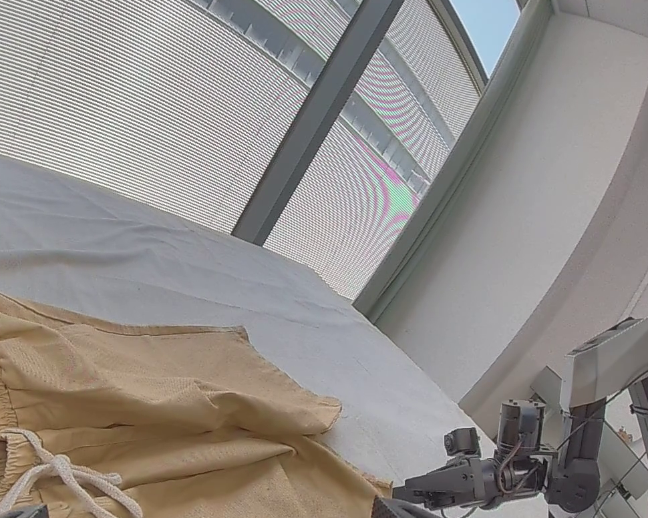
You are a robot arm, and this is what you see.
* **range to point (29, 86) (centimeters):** 77.3
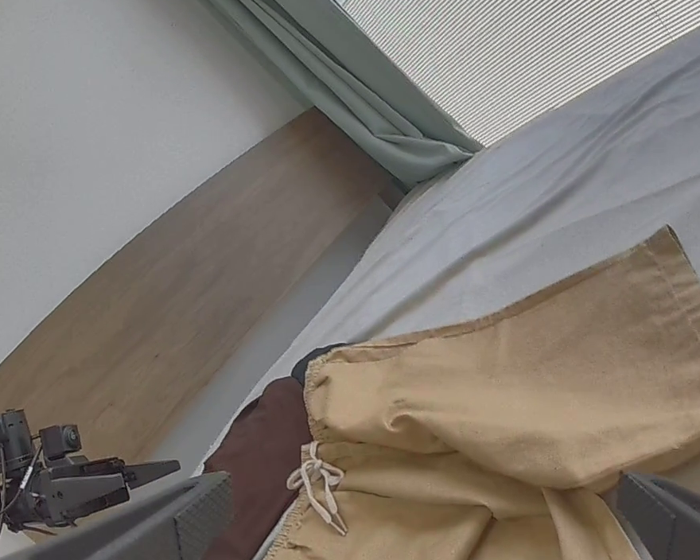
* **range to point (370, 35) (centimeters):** 123.2
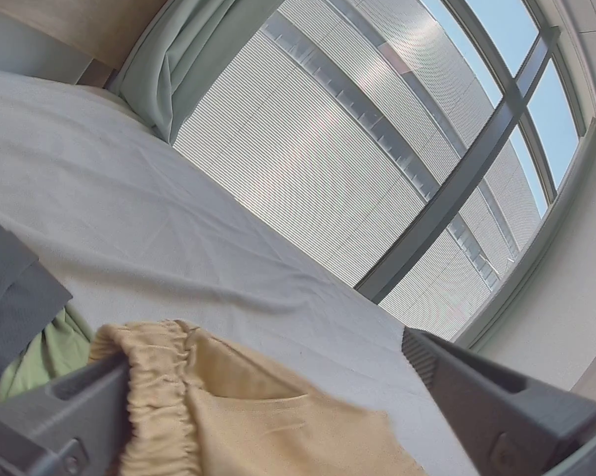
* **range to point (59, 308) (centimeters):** 12.6
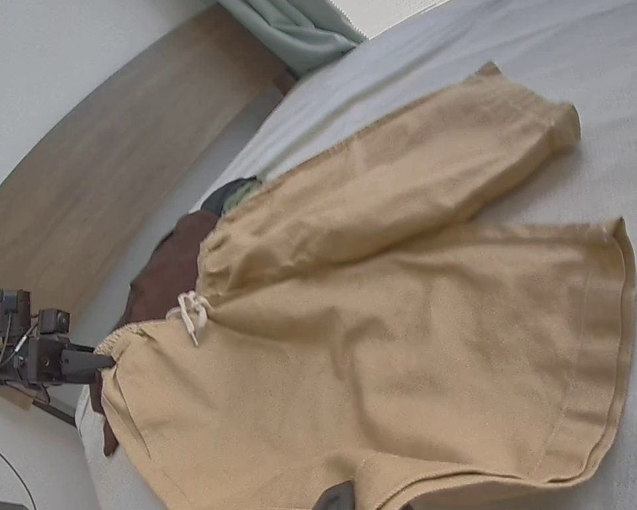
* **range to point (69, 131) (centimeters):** 88.4
